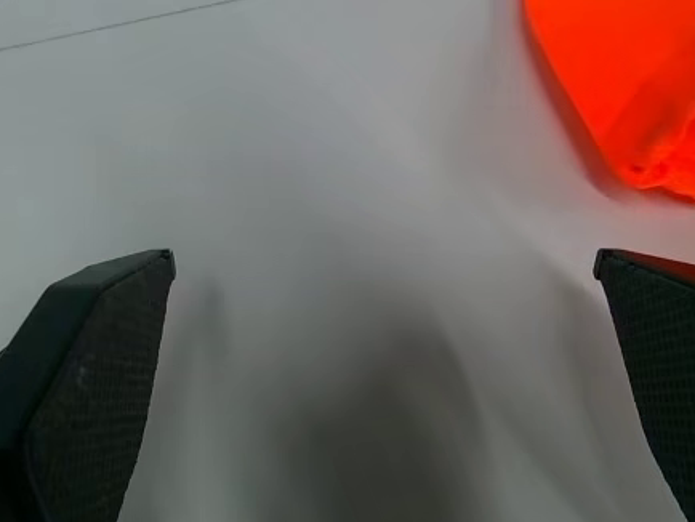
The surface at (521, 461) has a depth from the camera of 0.118 m.
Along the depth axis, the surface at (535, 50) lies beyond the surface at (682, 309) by 0.111 m.
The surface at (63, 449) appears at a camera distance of 0.064 m.
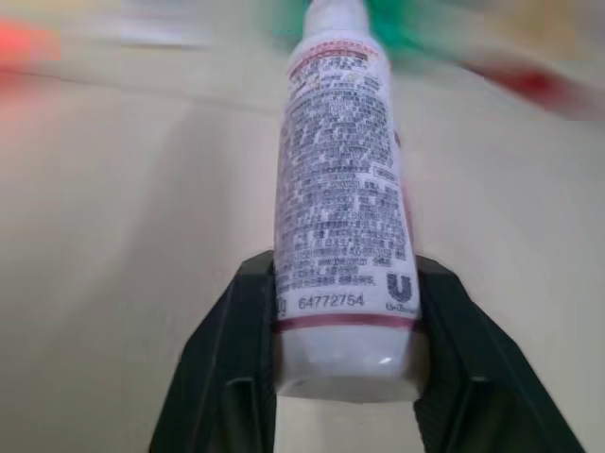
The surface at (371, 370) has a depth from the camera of 0.061 m.
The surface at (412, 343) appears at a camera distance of 0.065 m.
